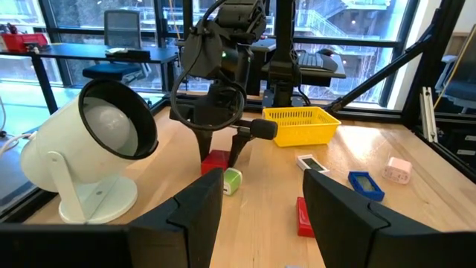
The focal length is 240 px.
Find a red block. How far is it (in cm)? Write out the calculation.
Pixel: (216, 161)
Edges: (202, 162), (227, 162)
Size in pixels = 227 - 202 = 25 px
True size ~ 4.3 cm
Distance from the camera = focal length * true size / size in pixels = 240 * 4.3 / 25 = 41.3 cm
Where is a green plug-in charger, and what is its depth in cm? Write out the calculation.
Pixel: (232, 176)
Edges: (233, 168), (233, 193)
Size in pixels = 193 - 168 = 25 px
True size ~ 4.1 cm
Distance from the camera = focal length * true size / size in pixels = 240 * 4.1 / 25 = 39.4 cm
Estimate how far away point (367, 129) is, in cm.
64.9
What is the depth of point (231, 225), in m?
0.333
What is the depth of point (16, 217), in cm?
31.9
